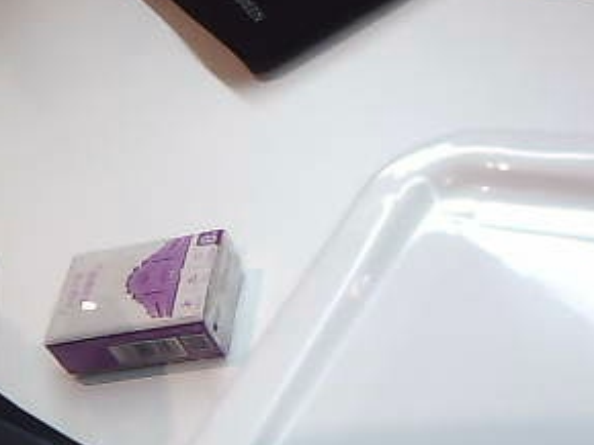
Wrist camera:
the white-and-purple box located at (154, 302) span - 8.0 cm
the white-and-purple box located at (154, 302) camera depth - 37.9 cm
